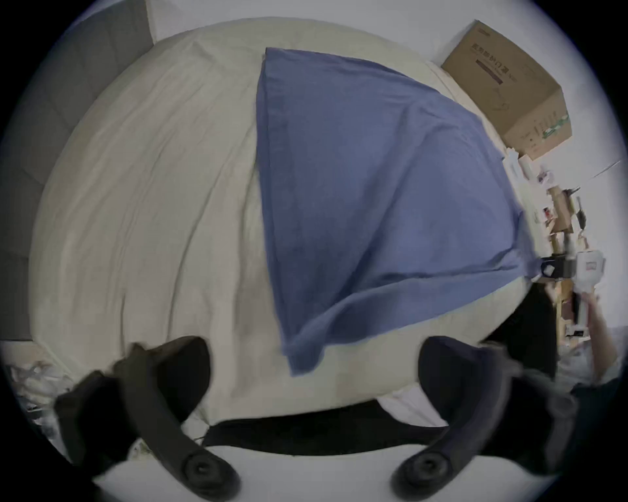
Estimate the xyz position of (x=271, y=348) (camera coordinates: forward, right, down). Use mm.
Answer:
(123, -32, 71)

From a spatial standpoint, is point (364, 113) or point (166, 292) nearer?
point (166, 292)

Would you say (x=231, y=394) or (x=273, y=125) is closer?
(x=231, y=394)

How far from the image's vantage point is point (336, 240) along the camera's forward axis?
0.151 meters

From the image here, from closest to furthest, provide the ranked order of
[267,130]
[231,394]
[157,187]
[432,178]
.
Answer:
[231,394] → [157,187] → [267,130] → [432,178]

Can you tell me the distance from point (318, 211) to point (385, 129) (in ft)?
0.504

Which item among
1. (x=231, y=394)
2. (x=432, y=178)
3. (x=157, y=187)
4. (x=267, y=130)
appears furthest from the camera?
(x=432, y=178)

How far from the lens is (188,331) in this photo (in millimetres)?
112

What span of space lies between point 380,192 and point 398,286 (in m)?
0.091

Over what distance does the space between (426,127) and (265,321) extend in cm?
35.0

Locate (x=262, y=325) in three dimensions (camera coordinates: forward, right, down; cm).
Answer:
(12.6, -3.8, 5.4)

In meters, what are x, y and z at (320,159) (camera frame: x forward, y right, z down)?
(0.163, 0.005, -0.088)

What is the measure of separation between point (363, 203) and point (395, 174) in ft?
0.195

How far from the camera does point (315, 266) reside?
0.142 metres

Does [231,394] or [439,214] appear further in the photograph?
[439,214]

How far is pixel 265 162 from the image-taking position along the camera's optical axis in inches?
6.05

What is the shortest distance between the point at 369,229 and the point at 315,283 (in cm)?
6.7

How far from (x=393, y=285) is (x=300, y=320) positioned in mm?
86

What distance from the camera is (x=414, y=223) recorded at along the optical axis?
0.168m

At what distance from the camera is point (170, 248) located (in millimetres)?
122

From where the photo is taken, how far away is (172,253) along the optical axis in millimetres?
122

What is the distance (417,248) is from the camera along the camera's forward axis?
0.545ft

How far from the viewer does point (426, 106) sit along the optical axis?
0.251 m
